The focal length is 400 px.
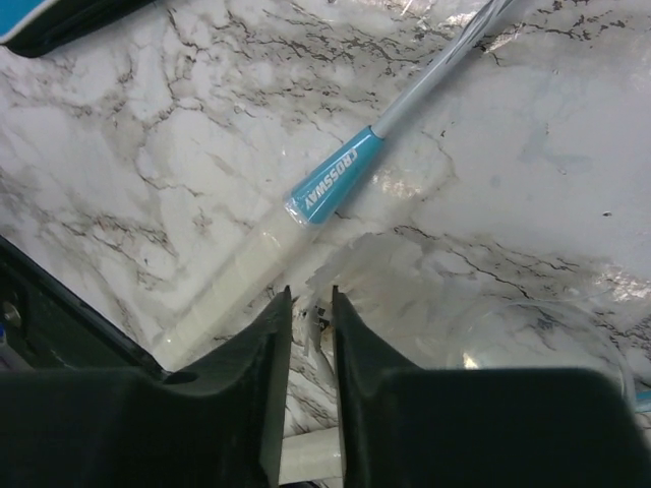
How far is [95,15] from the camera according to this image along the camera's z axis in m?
0.204

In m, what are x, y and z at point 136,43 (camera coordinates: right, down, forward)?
(-0.106, -0.112, 0.218)

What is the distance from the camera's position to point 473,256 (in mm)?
166

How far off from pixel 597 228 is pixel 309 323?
0.136m

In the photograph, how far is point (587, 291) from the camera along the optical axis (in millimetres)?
149

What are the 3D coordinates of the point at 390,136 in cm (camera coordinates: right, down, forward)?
(2.6, -4.6, 16.6)

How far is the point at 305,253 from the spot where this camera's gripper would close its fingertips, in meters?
0.061

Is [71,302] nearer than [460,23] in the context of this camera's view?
No

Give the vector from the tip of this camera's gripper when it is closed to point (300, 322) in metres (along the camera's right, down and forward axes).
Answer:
(-0.009, 0.024, 0.076)

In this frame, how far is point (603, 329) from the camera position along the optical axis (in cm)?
15.0

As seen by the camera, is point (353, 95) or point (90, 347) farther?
point (90, 347)

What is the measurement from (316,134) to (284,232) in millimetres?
47

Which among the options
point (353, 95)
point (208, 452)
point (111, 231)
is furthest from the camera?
point (111, 231)

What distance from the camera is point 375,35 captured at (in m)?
0.156

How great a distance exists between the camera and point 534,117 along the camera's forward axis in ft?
0.456

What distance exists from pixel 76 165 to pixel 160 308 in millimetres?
119

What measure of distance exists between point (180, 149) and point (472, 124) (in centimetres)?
16.0

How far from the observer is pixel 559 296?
154mm

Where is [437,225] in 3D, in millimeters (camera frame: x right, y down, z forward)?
(46, -9, 169)

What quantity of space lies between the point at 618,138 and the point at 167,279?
25.9 cm

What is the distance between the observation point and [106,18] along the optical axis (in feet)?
0.678

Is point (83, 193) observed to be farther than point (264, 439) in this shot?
Yes

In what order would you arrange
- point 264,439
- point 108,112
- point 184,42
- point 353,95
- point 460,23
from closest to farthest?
1. point 264,439
2. point 460,23
3. point 353,95
4. point 184,42
5. point 108,112

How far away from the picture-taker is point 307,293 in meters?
0.213

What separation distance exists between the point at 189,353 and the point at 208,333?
0.027 metres

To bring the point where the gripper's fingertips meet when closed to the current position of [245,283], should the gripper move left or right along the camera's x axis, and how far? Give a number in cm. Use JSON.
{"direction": "left", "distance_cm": 3.7}

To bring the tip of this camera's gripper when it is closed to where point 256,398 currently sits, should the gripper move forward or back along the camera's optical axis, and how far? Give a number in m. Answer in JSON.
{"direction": "back", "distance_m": 0.080}
